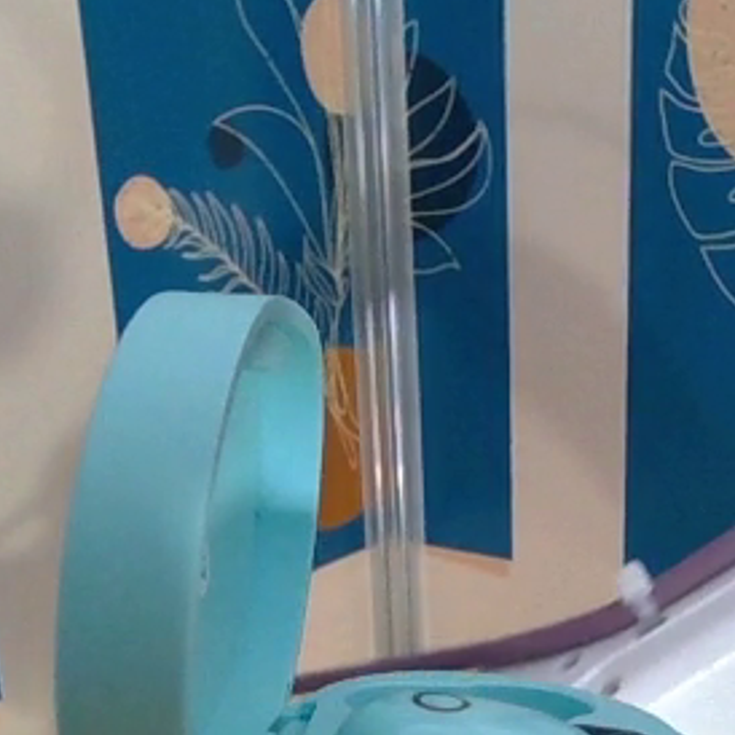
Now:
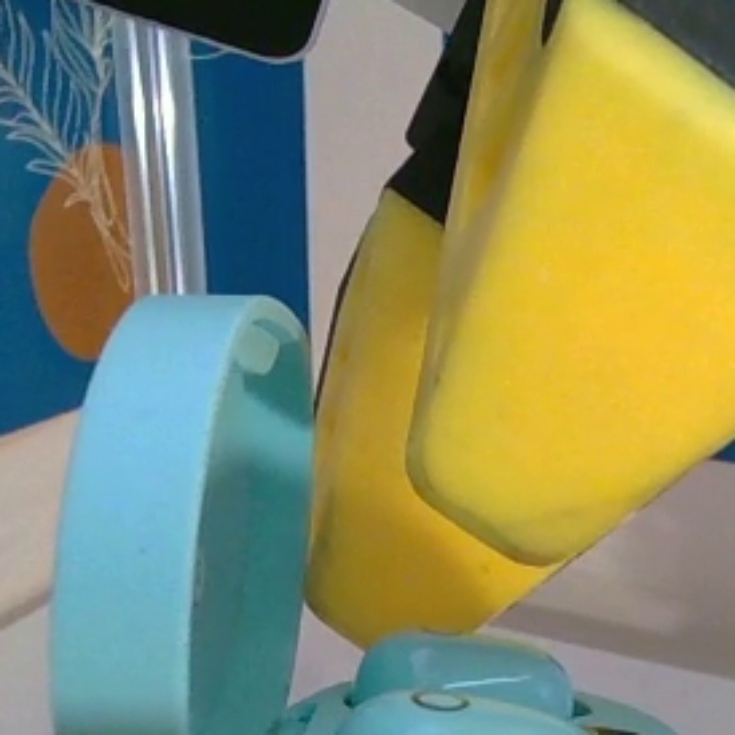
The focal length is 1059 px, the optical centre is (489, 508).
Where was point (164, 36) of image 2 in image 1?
[392, 257]
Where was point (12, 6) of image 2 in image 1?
[273, 247]
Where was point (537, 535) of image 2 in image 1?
moved
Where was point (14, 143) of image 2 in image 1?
hidden
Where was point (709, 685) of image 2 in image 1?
out of view
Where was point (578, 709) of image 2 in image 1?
on the gripper
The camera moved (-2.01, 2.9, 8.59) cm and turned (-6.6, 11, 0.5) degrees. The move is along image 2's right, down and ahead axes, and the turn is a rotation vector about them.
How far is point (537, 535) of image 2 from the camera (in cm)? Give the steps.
In image 1: it moved, so can't triangulate
Depth by eye ≈ 8.5 cm
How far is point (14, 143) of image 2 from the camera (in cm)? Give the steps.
In image 1: hidden, so can't triangulate
Depth by eye ≈ 70.9 cm
